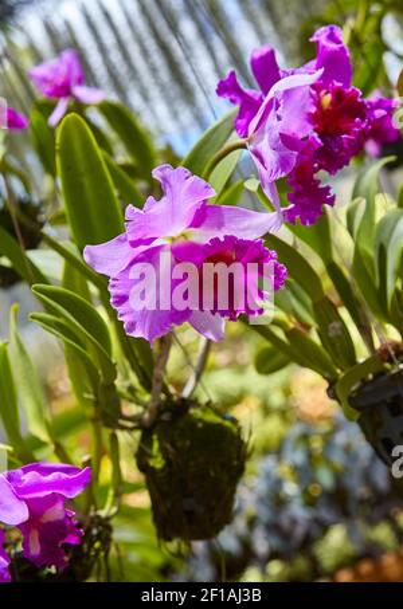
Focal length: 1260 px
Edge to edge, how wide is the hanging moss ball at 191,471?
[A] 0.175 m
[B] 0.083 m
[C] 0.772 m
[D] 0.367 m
[B] 0.083 m
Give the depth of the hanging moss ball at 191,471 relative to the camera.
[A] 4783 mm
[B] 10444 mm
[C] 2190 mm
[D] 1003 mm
[D] 1003 mm
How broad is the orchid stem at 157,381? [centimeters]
0.8 cm
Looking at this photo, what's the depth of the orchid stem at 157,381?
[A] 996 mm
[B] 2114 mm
[A] 996 mm
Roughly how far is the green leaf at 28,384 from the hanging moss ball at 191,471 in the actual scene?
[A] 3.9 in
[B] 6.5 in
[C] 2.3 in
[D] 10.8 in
[B] 6.5 in
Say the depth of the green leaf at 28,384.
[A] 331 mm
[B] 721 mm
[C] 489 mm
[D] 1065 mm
[D] 1065 mm
